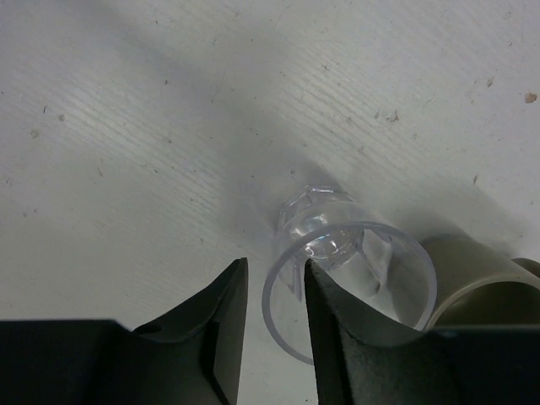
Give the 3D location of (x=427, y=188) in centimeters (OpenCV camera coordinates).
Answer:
(8.2, -1.0, 18.1)

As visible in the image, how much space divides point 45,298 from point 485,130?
0.869ft

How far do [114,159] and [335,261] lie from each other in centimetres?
12.6

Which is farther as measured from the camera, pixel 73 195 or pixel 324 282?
pixel 73 195

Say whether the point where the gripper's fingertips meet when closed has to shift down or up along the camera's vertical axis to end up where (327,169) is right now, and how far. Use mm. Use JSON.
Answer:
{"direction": "up", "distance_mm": 38}

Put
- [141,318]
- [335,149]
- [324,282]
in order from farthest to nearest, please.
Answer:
1. [141,318]
2. [335,149]
3. [324,282]

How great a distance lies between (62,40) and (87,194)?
7.3 cm

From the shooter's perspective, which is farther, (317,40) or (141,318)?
(141,318)

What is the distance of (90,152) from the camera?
165 millimetres

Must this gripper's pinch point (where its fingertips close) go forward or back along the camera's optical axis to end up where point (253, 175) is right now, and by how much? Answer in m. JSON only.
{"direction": "forward", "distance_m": 0.024}

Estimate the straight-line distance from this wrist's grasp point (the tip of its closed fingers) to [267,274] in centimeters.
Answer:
4.6

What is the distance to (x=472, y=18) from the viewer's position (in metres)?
0.149

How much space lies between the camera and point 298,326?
210mm

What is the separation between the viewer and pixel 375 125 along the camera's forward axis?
0.166 meters

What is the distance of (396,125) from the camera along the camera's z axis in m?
0.167

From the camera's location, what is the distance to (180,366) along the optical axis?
0.177 ft

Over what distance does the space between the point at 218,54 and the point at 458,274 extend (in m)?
0.149

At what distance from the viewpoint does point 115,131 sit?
0.529 ft

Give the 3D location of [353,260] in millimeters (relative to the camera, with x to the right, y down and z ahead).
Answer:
(42, 28, 180)

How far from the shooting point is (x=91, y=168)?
0.168 meters

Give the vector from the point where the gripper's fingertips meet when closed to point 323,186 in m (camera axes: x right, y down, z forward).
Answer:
(0.026, -0.029, 0.028)

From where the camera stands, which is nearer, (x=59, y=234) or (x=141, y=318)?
(x=59, y=234)

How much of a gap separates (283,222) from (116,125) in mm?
97

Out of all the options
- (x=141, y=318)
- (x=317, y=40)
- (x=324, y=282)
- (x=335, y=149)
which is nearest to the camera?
(x=324, y=282)

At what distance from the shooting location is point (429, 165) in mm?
176

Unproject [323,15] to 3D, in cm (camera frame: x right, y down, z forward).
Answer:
(2.1, -8.5, 14.6)

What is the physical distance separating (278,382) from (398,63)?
0.214m
